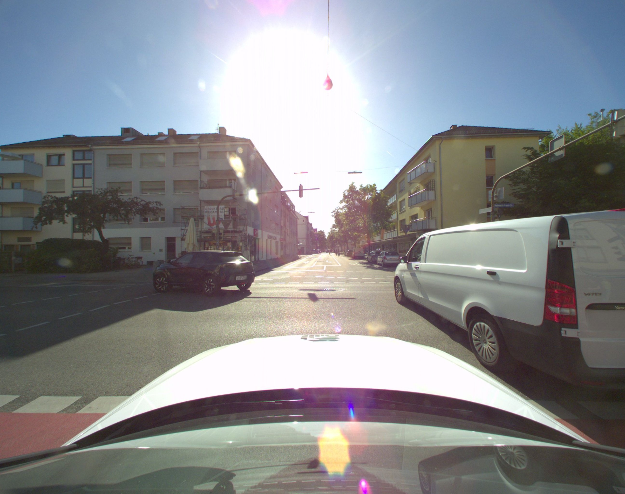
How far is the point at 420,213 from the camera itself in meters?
26.7

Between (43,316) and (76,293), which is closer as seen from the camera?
(43,316)

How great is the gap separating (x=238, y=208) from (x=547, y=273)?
76.7ft

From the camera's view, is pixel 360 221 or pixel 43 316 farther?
pixel 360 221

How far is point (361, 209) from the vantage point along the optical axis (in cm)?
2876

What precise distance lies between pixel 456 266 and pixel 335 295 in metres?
4.52

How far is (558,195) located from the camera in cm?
1609

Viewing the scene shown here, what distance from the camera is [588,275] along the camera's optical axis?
6.33 feet

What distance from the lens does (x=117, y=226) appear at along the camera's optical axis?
23553 millimetres

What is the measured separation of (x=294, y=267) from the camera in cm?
2286

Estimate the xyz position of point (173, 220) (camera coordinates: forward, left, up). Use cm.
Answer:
(2349, 1446, 254)

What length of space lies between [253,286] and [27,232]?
31.4 m

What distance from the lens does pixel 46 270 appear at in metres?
16.3

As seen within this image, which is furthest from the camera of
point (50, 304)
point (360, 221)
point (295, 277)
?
point (360, 221)

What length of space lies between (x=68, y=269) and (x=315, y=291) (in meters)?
19.1

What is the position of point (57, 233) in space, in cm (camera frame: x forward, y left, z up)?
(2391, 2657, 125)

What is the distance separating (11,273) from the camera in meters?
16.8

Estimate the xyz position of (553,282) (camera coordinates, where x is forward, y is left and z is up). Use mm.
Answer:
(2071, -2099, -321)

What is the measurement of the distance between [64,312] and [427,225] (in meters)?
24.3

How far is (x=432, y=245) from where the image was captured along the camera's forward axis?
4.59m

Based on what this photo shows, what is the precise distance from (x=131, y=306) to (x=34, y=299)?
14.5 ft

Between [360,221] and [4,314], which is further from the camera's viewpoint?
[360,221]

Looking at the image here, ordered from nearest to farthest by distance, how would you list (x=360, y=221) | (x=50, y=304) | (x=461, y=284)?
(x=461, y=284) → (x=50, y=304) → (x=360, y=221)
